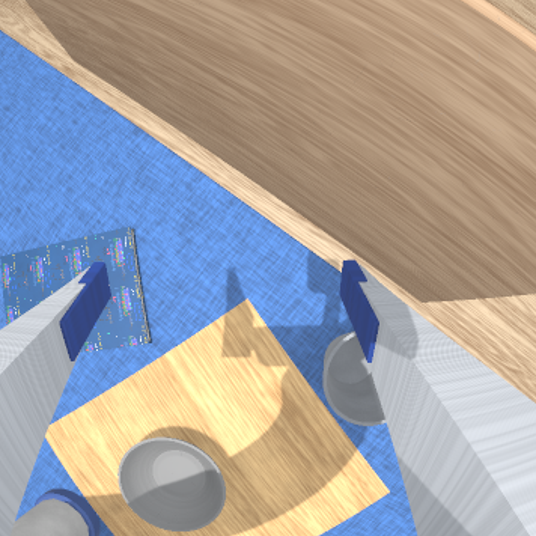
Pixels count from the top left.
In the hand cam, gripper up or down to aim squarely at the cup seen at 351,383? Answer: Down
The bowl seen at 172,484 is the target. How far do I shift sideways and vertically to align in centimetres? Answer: Left: 7.3 cm, then down: 32.7 cm
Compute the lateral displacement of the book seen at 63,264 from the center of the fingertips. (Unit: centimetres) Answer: Left: 20.4 cm
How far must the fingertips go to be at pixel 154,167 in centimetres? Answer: 32.4 cm
